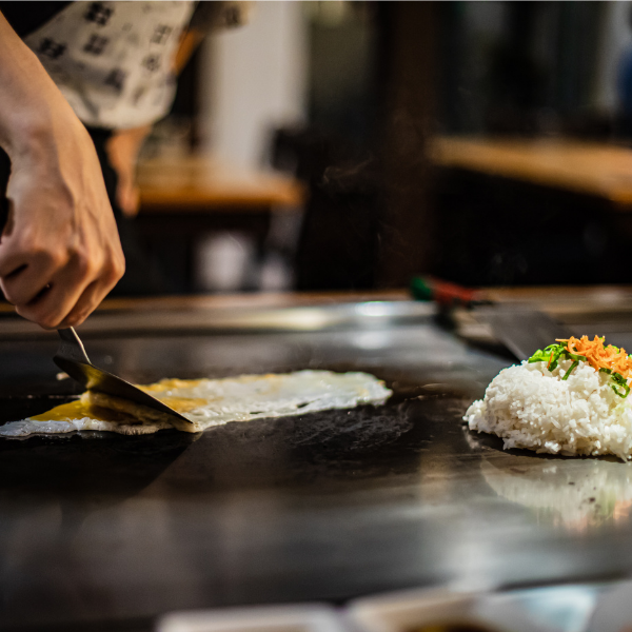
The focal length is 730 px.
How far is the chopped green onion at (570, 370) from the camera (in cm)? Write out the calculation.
Edges: (577, 360), (562, 379)
Actual size ≈ 2.6 cm
Size in the image = sqrt((577 - 562)^2 + (379 - 360)^2) = 24 px
Distance = focal length * actual size / size in the image = 730 * 2.6 / 24 = 79.1 cm
